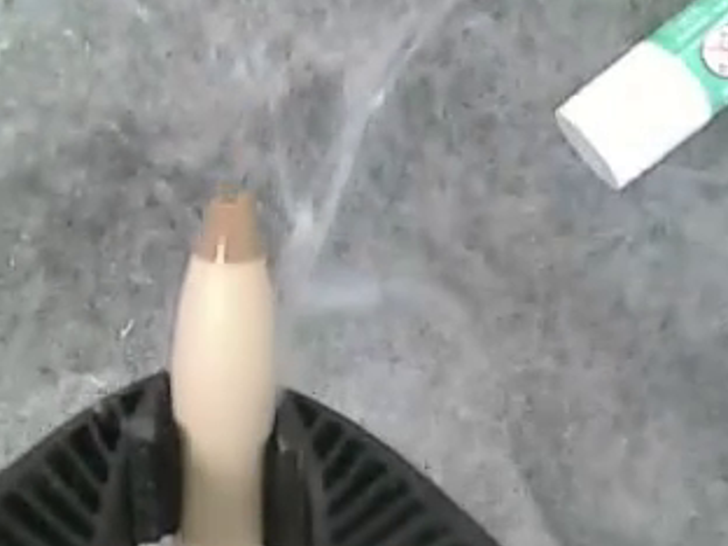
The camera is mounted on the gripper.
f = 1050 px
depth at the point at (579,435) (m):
0.229
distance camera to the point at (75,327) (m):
0.215
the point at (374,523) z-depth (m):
0.108
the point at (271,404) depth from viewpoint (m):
0.124
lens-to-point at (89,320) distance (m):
0.215
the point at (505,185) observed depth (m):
0.219
